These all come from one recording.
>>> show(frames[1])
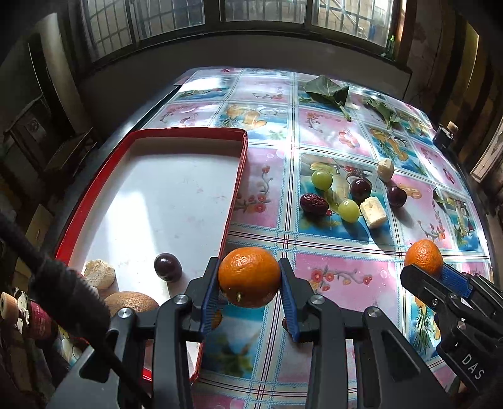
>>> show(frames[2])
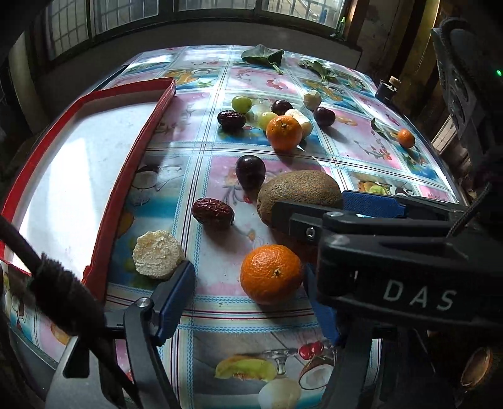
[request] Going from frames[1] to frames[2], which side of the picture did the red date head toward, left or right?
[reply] left
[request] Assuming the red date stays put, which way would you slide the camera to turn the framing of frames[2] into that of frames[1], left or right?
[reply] left
